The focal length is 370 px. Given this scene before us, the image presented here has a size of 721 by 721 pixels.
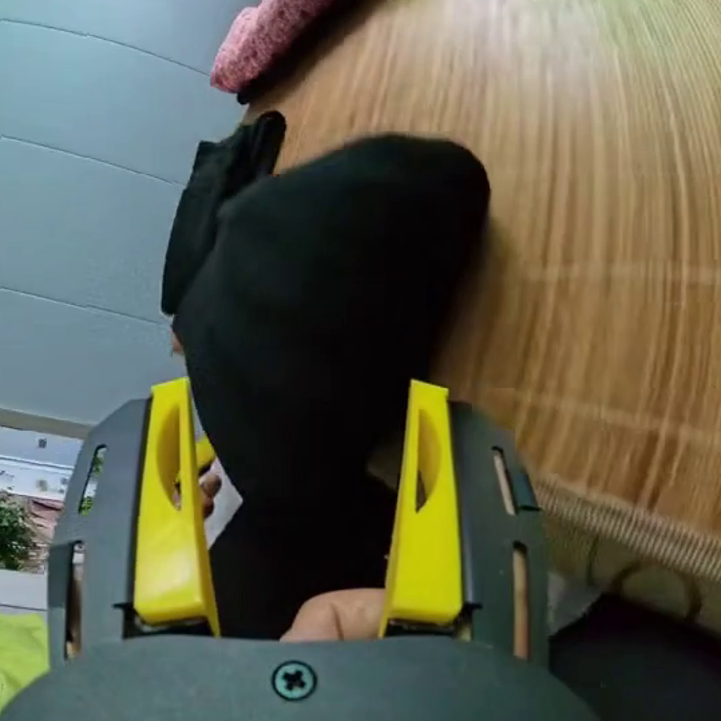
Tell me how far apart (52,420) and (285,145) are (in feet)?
4.05

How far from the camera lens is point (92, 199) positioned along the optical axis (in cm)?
104.0

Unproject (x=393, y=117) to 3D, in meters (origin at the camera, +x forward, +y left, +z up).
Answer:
(0.326, -0.039, 0.235)

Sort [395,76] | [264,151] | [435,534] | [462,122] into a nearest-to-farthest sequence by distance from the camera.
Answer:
[435,534] < [462,122] < [395,76] < [264,151]

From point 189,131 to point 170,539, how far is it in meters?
1.60

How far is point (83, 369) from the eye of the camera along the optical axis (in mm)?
1103

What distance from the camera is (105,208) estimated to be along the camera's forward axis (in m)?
1.07

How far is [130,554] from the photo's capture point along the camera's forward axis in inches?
2.24

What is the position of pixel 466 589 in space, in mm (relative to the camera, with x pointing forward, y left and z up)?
(61, -21, -42)

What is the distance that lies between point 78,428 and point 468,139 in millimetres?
1458

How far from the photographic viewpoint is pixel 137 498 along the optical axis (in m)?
0.07

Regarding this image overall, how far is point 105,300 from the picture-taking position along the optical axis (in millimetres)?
1124

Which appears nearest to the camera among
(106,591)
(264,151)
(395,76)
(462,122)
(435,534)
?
(106,591)

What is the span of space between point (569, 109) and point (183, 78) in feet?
5.23

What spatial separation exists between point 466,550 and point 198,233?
0.59m

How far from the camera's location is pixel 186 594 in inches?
2.08

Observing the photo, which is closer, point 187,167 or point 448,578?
point 448,578

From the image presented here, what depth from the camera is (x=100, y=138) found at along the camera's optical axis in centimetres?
101.4

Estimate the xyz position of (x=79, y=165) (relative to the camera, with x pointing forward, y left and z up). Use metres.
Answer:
(0.987, 0.952, 0.726)

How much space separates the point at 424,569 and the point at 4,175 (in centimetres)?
158.6

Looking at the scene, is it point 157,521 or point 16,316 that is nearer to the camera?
point 157,521

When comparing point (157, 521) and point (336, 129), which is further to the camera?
point (336, 129)

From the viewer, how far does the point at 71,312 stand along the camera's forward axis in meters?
1.05
